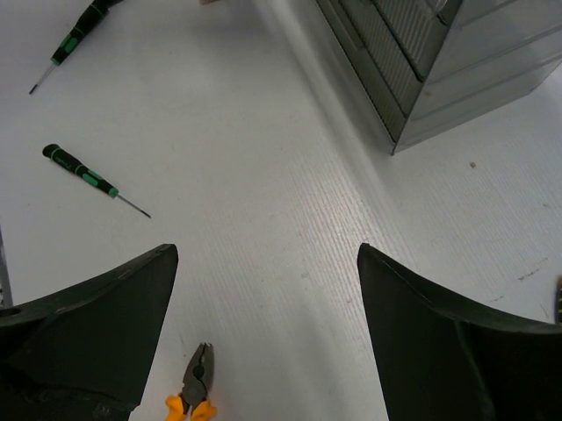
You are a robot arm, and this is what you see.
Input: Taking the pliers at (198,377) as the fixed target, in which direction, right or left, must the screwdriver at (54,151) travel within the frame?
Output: Right
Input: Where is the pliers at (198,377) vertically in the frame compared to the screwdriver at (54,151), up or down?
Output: Down
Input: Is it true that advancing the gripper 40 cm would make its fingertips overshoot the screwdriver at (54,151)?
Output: Yes
